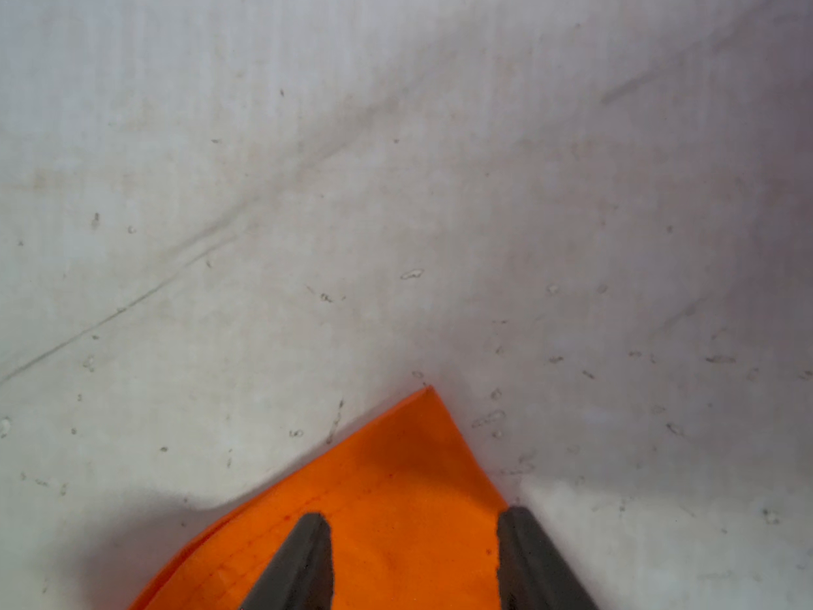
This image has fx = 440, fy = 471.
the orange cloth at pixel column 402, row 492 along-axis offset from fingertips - 17 millimetres.
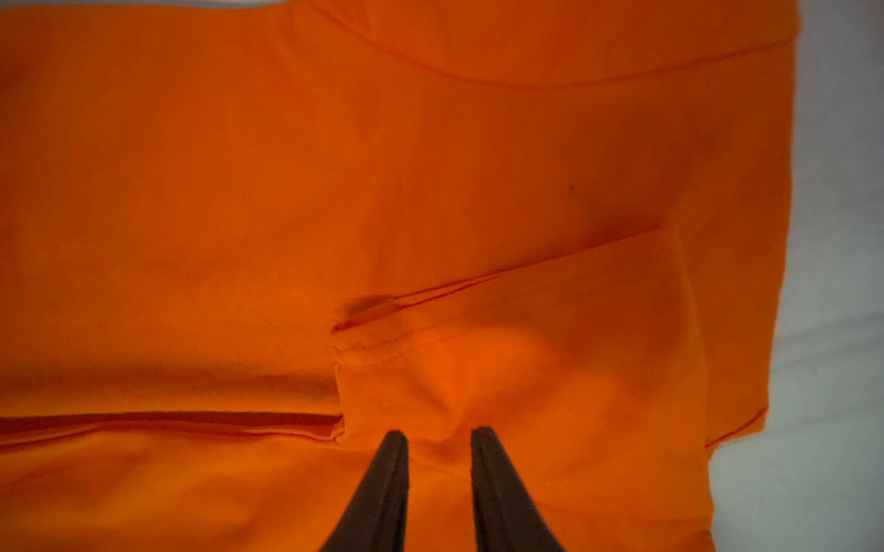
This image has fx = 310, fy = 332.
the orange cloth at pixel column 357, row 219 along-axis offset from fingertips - 65 millimetres.
